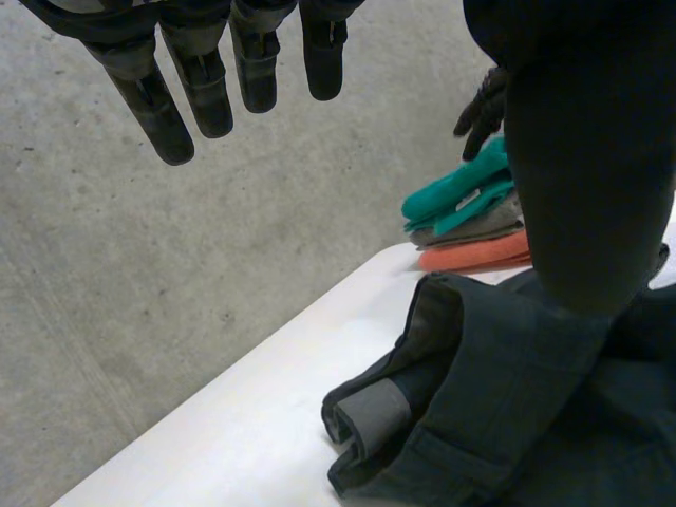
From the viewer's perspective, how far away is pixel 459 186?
57.9cm

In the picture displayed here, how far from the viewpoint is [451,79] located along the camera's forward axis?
1.320 m

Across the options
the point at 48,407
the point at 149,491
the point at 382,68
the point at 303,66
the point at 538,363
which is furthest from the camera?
the point at 382,68

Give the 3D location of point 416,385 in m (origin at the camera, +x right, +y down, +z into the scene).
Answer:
(0.059, 0.098, 0.316)

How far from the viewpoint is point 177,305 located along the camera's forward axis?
666 millimetres

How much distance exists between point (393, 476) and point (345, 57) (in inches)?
37.66

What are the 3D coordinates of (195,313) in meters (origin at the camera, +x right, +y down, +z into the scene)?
(-0.237, 0.093, 0.685)

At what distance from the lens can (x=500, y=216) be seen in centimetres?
55.8

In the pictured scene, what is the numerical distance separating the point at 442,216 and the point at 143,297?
1.550 feet

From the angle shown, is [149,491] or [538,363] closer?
[538,363]

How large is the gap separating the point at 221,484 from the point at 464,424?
276mm

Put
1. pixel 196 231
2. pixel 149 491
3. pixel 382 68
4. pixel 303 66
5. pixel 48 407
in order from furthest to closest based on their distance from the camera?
pixel 382 68, pixel 303 66, pixel 196 231, pixel 48 407, pixel 149 491

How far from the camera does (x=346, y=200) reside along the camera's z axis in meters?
0.949

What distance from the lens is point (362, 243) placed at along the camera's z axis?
0.968 meters

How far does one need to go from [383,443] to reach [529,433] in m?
0.106

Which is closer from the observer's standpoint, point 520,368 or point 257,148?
point 520,368

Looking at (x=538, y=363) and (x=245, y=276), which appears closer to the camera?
(x=538, y=363)

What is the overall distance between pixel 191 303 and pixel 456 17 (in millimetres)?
1301

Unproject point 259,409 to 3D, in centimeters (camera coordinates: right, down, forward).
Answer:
(-10.0, 19.1, 51.7)

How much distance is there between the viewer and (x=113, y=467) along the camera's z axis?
0.546 meters

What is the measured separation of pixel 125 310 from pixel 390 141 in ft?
2.460

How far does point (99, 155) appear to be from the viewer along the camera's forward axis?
614 millimetres

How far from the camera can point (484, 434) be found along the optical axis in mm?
250
